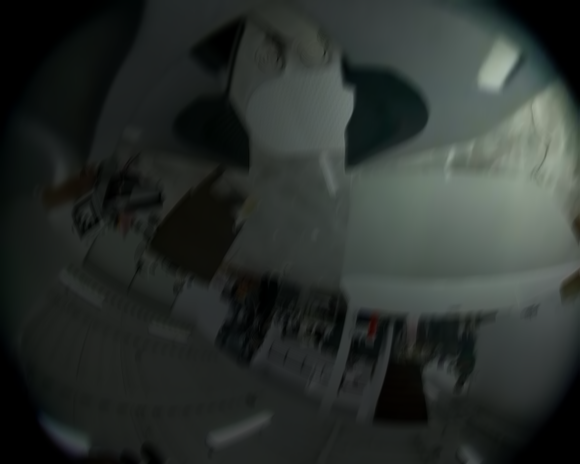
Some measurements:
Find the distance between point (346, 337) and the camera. 233 cm
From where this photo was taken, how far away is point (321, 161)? 68 cm
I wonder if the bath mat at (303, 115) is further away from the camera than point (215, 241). no
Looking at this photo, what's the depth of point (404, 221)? 40 cm
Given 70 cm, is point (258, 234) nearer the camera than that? no
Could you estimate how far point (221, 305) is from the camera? 541 cm
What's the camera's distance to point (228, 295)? 527 cm
